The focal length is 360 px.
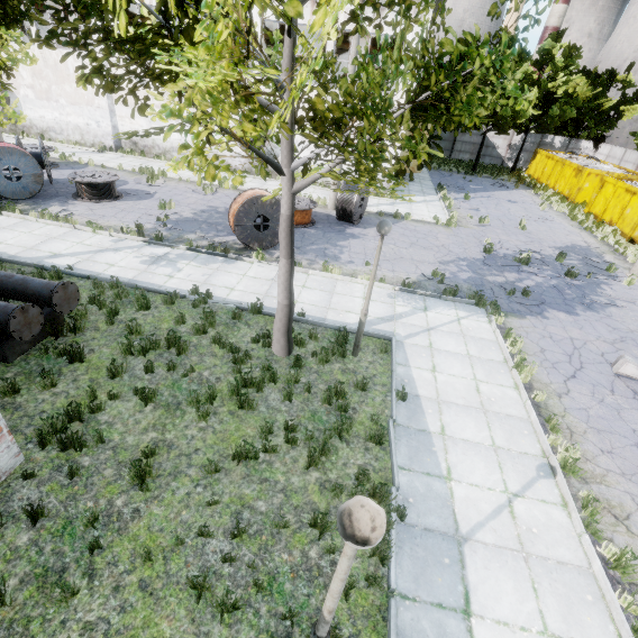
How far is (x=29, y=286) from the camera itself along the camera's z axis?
7.65 metres

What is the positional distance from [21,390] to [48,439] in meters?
1.69

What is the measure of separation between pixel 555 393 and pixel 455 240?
10.4 m

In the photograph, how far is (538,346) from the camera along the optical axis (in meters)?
10.5

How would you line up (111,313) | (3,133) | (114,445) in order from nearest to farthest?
1. (114,445)
2. (111,313)
3. (3,133)

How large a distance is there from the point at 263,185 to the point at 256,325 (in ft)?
48.5

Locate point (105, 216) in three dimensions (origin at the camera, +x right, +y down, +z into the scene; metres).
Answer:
(-8.84, -4.24, 14.73)

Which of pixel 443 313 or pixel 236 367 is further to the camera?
pixel 443 313

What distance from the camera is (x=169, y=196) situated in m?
18.0

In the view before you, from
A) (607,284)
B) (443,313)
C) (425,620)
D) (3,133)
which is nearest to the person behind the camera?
(425,620)

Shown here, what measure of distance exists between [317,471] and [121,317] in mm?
6438

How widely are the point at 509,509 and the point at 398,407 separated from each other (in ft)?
8.54

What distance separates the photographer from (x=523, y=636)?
4.63m

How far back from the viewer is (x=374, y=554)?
5.13 metres

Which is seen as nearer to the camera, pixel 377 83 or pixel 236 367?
pixel 377 83

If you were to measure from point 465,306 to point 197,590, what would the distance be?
1061cm

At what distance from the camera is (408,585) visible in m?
4.94

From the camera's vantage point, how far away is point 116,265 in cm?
1139

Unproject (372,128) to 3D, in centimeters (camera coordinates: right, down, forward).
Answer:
(80, -286, 544)

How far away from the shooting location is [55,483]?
5.46 meters

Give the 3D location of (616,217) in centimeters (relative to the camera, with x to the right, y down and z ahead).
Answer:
(1837, -628, 2262)

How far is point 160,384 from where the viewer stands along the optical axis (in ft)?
24.4
